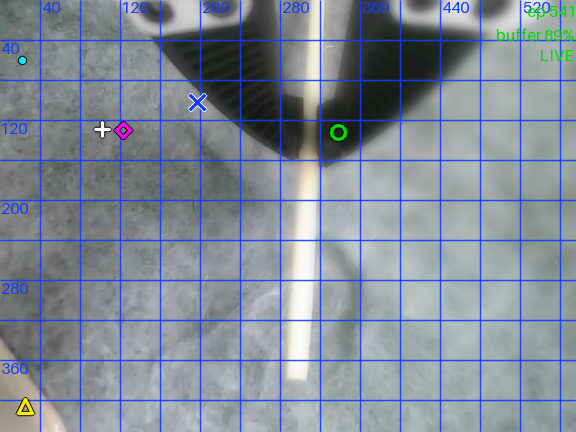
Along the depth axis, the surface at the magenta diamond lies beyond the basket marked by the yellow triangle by 1.1 inches.
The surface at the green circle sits 4.4 inches from the camera.
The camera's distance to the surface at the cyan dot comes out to 6.5 inches.
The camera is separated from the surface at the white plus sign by 6.3 inches.
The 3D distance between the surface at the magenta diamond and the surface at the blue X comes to 1.2 inches.
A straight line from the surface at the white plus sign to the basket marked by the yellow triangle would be 4.0 inches long.
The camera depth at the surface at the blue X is 6.3 inches.
